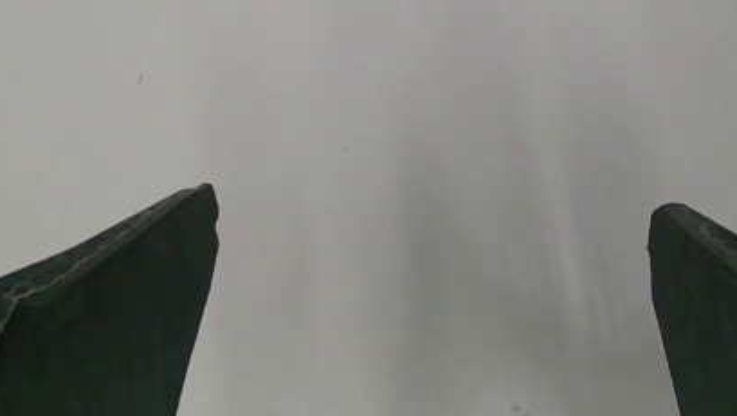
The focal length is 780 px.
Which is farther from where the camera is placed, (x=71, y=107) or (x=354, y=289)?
(x=71, y=107)

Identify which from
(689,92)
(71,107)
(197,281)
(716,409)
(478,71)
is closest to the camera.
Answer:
(716,409)

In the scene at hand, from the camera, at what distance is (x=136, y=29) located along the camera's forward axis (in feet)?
1.014

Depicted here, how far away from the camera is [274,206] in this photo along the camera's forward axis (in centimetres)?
27.4

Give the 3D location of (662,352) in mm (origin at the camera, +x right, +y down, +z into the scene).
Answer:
(84, 41, 220)

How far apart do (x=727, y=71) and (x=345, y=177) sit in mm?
127

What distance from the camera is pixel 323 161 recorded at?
0.270m

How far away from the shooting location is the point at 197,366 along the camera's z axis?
0.276 metres

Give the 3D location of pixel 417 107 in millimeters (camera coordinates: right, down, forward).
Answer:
(17, -34, 260)

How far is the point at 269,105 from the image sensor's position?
0.923ft

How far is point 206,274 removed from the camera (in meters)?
0.152

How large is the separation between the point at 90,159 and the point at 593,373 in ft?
0.656

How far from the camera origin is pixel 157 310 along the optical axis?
0.414ft

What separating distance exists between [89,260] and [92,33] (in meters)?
0.232

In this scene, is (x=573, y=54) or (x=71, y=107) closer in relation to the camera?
(x=573, y=54)

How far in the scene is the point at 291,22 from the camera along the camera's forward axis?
0.930 ft

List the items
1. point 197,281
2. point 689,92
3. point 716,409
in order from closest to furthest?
point 716,409
point 197,281
point 689,92

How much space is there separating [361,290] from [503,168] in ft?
0.200

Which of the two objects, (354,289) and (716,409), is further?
(354,289)

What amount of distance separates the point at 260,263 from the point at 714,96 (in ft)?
0.516

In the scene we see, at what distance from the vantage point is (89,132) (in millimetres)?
309

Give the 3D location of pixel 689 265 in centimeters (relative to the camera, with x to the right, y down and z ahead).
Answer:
(5.2, 0.9, 12.3)

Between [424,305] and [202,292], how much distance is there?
11.1cm
